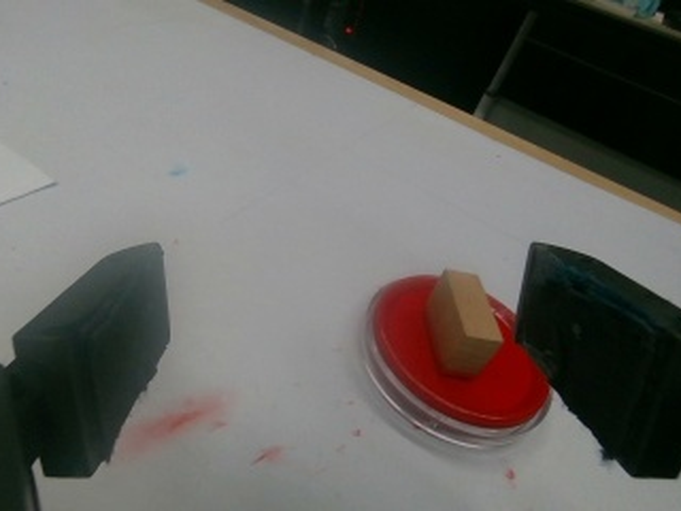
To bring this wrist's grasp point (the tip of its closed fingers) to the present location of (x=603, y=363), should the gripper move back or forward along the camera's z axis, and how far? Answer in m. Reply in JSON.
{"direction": "back", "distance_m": 0.035}

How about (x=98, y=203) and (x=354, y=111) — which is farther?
(x=354, y=111)

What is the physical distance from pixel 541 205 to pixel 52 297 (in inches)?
12.73

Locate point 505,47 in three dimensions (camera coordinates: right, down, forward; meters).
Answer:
(0.528, -0.670, 1.527)

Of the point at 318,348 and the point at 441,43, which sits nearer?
the point at 318,348

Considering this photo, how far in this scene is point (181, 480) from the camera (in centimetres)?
13.6

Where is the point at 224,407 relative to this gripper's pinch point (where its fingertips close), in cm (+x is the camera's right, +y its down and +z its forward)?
(-4.0, 4.6, 4.5)

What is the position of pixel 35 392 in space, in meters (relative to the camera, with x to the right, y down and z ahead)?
(-0.042, 0.019, 0.060)

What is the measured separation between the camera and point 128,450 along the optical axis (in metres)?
0.137

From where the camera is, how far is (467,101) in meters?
1.665

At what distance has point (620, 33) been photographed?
1294 millimetres

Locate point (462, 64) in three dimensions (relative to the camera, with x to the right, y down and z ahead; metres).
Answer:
(0.416, -0.654, 1.616)

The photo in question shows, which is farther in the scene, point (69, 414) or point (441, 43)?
point (441, 43)

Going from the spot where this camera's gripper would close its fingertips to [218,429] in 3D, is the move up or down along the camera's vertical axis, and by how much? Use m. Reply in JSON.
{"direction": "down", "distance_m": 0.051}

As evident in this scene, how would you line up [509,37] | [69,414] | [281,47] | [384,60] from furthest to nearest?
[384,60] → [509,37] → [281,47] → [69,414]

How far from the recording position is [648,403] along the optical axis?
0.070 m

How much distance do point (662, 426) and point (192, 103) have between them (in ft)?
1.051

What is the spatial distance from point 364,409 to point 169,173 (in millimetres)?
165

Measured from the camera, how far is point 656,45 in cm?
112.9

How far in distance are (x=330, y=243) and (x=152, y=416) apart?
0.127 m

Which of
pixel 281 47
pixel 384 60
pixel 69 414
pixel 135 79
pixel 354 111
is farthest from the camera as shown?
pixel 384 60

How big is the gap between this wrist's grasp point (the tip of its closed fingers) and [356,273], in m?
0.120

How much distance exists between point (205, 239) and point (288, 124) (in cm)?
15.0

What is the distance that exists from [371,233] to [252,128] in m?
0.120

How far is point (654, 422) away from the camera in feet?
0.228

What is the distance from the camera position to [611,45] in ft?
4.550

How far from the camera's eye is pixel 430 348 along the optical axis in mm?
188
